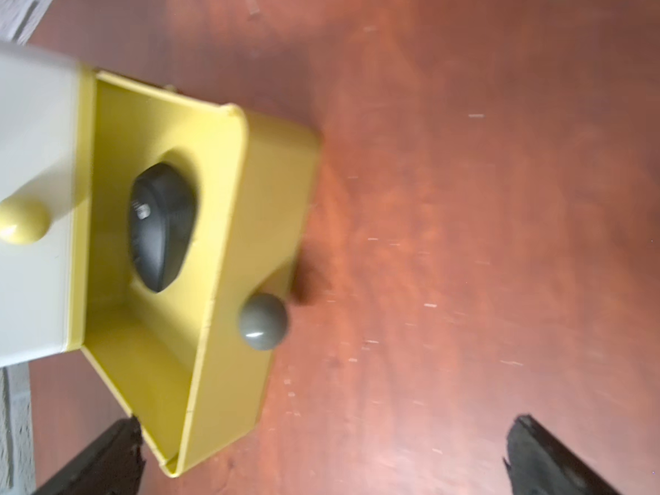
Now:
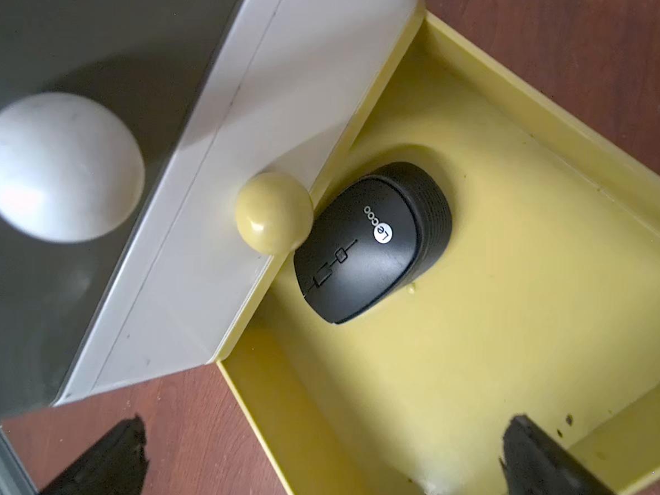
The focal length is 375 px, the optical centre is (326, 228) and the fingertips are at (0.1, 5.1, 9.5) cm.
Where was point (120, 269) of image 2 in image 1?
out of view
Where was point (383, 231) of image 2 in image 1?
[144, 209]
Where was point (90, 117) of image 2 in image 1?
out of view
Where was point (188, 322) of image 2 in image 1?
[20, 311]
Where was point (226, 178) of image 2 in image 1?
out of view
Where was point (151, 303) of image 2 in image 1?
out of view
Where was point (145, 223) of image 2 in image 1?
out of view
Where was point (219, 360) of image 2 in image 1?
[78, 345]
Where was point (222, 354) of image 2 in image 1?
[74, 337]
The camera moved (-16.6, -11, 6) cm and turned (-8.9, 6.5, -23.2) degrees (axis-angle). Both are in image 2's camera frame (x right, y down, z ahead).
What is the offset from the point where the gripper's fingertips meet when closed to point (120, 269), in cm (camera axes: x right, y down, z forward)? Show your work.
In image 1: out of view, so can't triangulate
Depth ≈ 12.0 cm
Right of the camera = (x − centre x) × depth ÷ focal length = (120 − 326) × 12.0 ÷ 375 = -6.6 cm
Down from the camera = (y − centre y) × depth ÷ focal length = (269 − 228) × 12.0 ÷ 375 = 1.3 cm
From the fingertips = (right, down, depth) − fingertips = (-6.6, 1.3, 12.0) − (0.1, 5.1, 9.5) = (-6.7, -3.8, 2.5) cm
Between the fingers? no
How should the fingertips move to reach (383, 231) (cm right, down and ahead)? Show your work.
In image 1: (144, 209)
Lens distortion: small
With the camera's turn undone = (144, 209) rotated by (8.9, -6.5, 23.2) degrees = (119, 61)
Parallax in x = 119 − 383 = -264 px
Pixels from centre = 119 − 326 = -207 px
Depth = (focal length × move right − pixels from centre × move ahead) ÷ parallax = (375 × (-16.6) − (-207) × 6) ÷ (-264) = (-6225 − (-1242)) ÷ (-264) = -4983 ÷ (-264) = 18.9 cm
Right of the camera = (x − centre x) × depth ÷ focal length = (383 − 326) × 18.9 ÷ 375 = 2.9 cm
Down from the camera = (y − centre y) × depth ÷ focal length = (231 − 228) × 18.9 ÷ 375 = 0.2 cm
From the fingertips = (right, down, depth) − fingertips = (2.9, 0.2, 18.9) − (0.1, 5.1, 9.5) = (2.8, -4.9, 9.4) cm
Between the fingers? no
